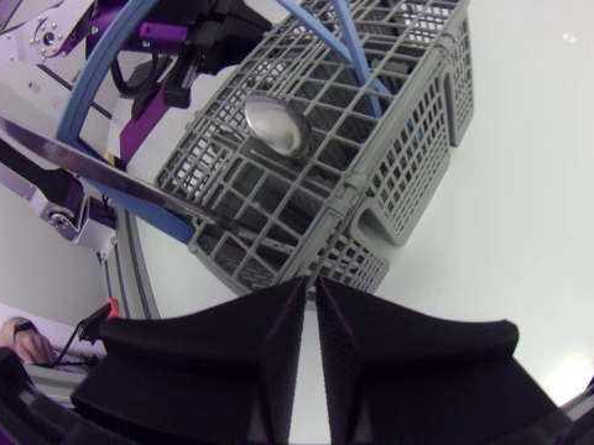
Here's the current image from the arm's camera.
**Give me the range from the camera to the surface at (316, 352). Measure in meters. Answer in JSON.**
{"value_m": 0.210}

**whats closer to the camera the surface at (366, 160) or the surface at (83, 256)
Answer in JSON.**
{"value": "surface at (366, 160)"}

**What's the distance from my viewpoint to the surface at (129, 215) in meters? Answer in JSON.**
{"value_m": 0.434}

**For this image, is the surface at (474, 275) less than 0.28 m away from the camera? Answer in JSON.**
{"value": true}

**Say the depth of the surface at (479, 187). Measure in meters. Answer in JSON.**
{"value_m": 0.186}

